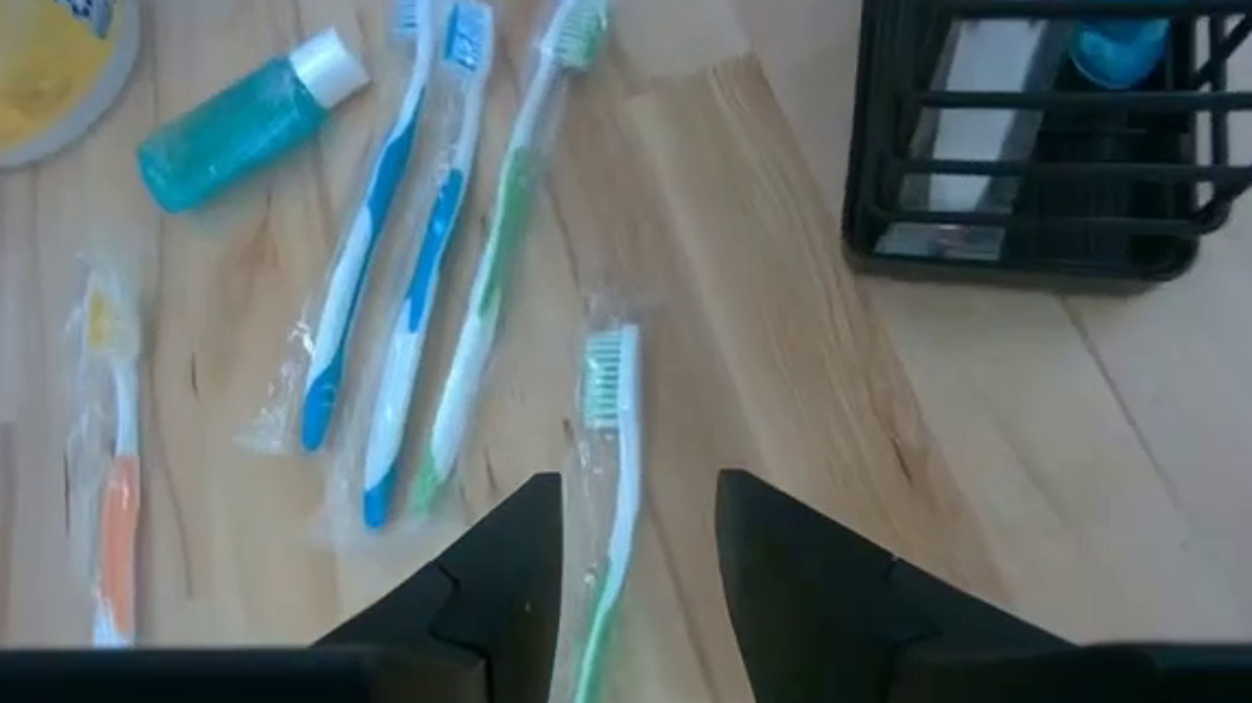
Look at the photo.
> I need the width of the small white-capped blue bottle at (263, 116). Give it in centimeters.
around 3.1 cm
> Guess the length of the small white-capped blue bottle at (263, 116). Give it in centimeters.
around 9.1 cm
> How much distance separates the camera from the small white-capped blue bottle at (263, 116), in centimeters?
around 25.6 cm
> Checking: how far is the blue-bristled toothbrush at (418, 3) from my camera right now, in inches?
around 10.3 in
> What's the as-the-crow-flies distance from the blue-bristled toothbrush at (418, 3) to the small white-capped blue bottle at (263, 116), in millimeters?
around 71 mm
